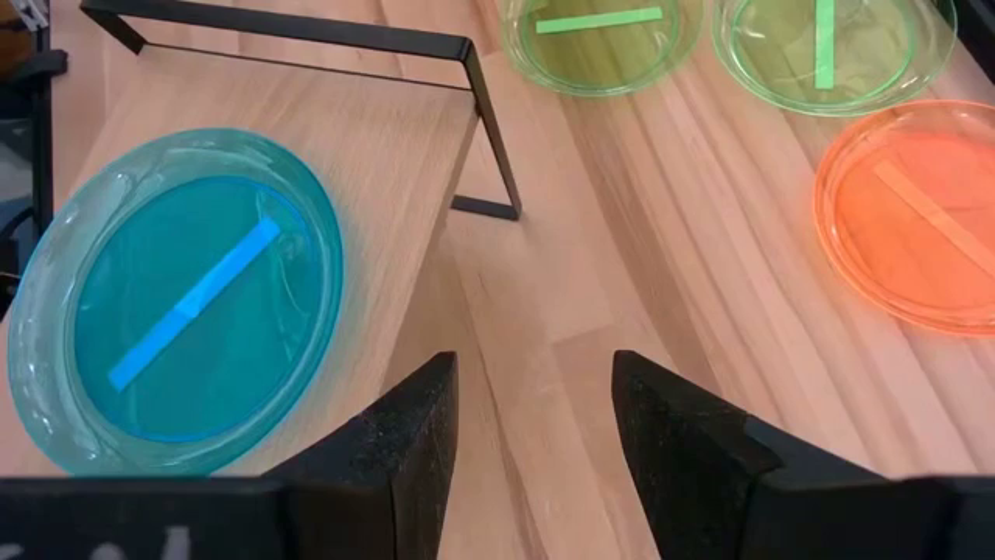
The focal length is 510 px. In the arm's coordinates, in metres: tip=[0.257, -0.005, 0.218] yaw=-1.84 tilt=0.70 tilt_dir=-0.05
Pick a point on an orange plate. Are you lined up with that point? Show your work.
Orange plate: pixel (907, 170)
Going straight down, the gripper lands at: (572, 422)
Gap right in the image ≈ 0.231 m
Gap up in the image ≈ 0.161 m
Image right, in the arm's axes = (cos(yaw), sin(yaw)) = (cos(-1.84), sin(-1.84)) = (-0.266, -0.964)
Image up, in the arm's axes = (-sin(yaw), cos(yaw)) = (0.964, -0.266)
Move = gap right · image right + gap up · image up = 0.231 · (-0.266, -0.964) + 0.161 · (0.964, -0.266) = (0.094, -0.266) m
Target = tip + move = (0.257, -0.005) + (0.094, -0.266) = (0.351, -0.271) m
Length of the move = √(0.094² + (-0.266)²) = 0.282 m
Lined up (within 0.02 m)? 0.282 ≥ 0.02, so no
